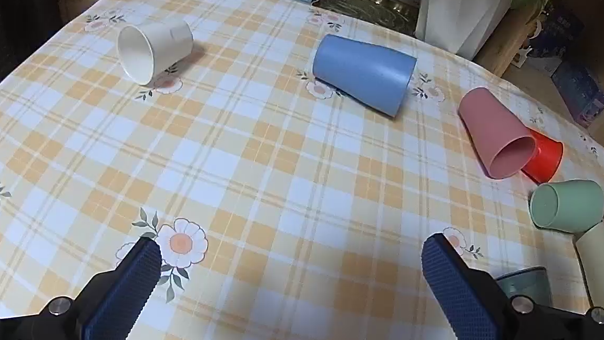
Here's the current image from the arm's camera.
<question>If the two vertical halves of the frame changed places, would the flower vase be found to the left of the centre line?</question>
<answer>yes</answer>
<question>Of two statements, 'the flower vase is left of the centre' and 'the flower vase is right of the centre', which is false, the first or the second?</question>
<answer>the first</answer>
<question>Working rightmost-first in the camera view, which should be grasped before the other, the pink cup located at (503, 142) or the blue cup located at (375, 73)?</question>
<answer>the pink cup</answer>
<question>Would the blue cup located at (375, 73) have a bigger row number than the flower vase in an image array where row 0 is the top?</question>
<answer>yes</answer>
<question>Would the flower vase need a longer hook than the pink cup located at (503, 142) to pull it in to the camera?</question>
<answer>yes</answer>
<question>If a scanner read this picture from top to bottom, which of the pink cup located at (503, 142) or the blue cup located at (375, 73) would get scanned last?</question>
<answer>the pink cup</answer>
